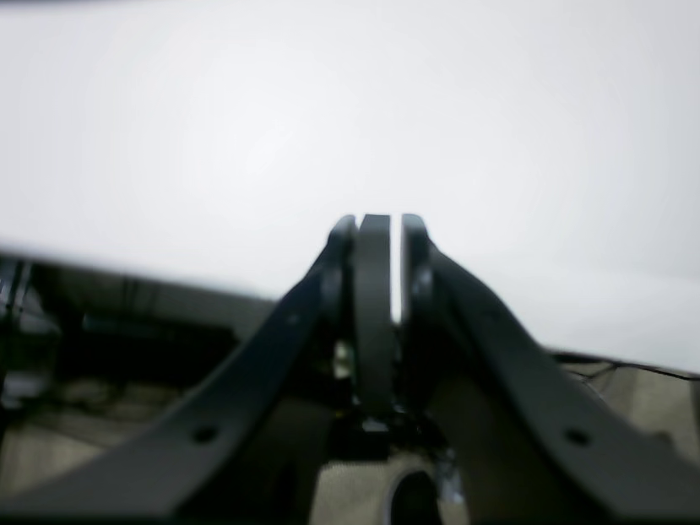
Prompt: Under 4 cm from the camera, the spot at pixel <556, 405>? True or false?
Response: false

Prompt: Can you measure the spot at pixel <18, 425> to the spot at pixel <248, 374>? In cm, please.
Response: 87.5

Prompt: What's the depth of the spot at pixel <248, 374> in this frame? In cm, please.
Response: 7.2

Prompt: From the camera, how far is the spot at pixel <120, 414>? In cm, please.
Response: 80.4

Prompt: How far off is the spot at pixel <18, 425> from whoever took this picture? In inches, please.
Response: 30.2

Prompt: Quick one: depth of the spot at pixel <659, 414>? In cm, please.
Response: 97.5

